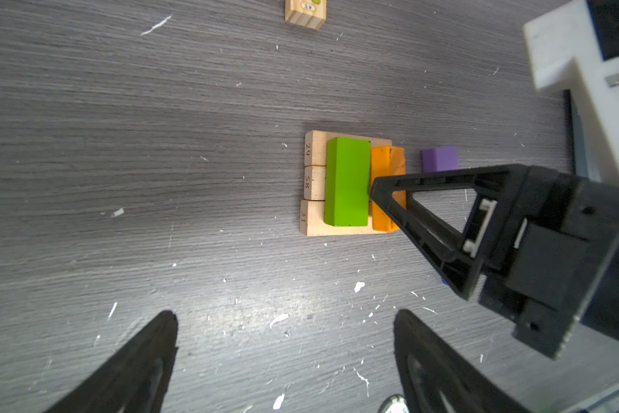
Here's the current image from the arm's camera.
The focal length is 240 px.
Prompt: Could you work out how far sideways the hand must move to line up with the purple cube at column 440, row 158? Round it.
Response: Right 15 centimeters.

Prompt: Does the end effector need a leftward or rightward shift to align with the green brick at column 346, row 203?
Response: Right.

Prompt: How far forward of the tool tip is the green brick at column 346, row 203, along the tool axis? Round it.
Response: 9 centimeters.

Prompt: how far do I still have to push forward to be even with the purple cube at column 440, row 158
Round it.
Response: 15 centimeters.

